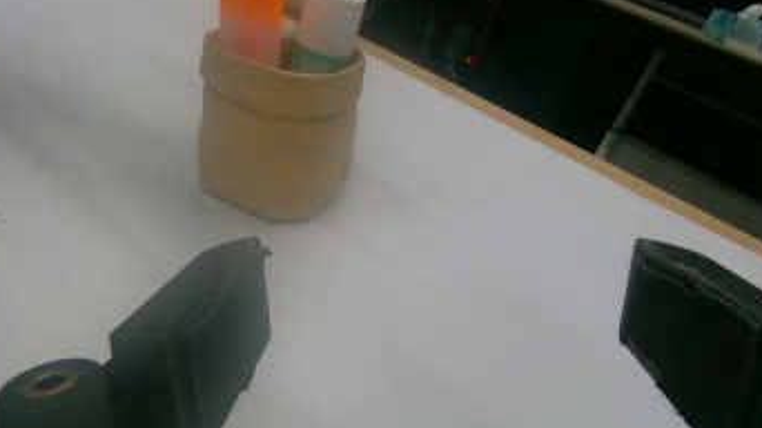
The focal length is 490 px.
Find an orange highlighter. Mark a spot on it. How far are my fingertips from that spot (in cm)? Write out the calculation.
Where the fingertips would meet: at (445, 280), depth ≈ 11.2 cm
Orange highlighter: at (246, 21), depth ≈ 19.5 cm
Forward = object depth − fingertip depth = 19.5 − 11.2 = 8.3 cm
Right of the fingertips ≈ -7.4 cm
Down from the fingertips ≈ -10.0 cm
Total distance = √(forward² + right² + down²) = √(8.3² + (-7.4)² + (-10.0)²) = 15.0 cm
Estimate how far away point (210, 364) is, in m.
0.071
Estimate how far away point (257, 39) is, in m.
0.200
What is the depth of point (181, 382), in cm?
6.4
